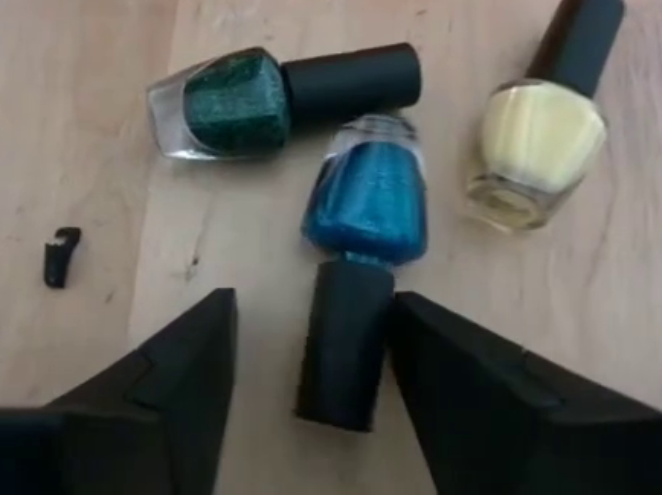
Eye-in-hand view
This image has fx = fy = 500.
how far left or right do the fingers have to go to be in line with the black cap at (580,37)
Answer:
Roughly 58 millimetres to the right.
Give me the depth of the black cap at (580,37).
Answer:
106 millimetres.
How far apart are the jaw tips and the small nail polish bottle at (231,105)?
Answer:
The fingertips are 47 millimetres from the small nail polish bottle at (231,105).
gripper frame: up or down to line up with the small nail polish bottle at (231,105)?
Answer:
To aim directly at the small nail polish bottle at (231,105), the end effector must shift, in its own frame, up.
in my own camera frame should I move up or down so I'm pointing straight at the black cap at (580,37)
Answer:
Go up to aim at the black cap at (580,37).
